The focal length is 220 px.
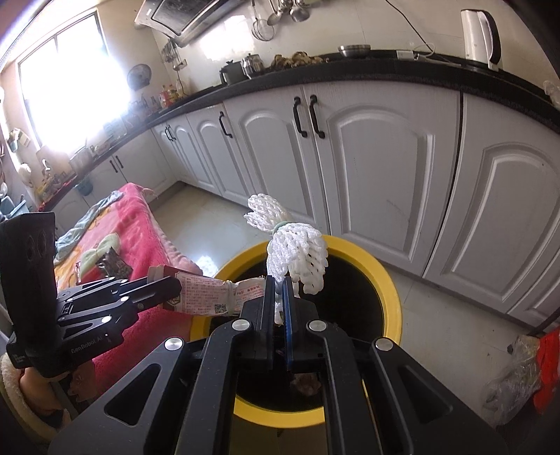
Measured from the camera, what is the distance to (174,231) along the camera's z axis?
4.645 ft

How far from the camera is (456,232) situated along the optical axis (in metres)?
0.414

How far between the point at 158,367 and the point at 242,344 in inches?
1.34

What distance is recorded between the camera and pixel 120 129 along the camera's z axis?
1584 millimetres

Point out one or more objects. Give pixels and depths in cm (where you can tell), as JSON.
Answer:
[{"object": "small dark packet", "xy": [114, 263], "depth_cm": 29.3}, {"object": "crumpled red-and-white printed packet", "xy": [207, 294], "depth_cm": 18.3}, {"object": "pink blanket", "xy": [133, 224], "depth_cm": 43.0}, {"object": "white foam net", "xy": [298, 249]}]

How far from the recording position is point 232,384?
0.056 meters

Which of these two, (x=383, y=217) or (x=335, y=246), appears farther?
(x=383, y=217)

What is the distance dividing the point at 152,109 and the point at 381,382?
2.525m

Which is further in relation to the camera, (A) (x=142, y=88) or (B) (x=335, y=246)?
(A) (x=142, y=88)

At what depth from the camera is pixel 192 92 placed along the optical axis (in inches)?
66.76

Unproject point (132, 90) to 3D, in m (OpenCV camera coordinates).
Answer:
(-1.557, -1.487, 1.516)

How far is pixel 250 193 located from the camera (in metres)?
1.065

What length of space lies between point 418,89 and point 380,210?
36.4 cm

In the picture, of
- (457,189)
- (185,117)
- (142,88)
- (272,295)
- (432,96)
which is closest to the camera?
(272,295)

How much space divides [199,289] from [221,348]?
125 mm

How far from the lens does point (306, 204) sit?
812 mm

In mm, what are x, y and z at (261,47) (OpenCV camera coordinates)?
(-98, -1108, 941)

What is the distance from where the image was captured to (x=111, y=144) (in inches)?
58.70
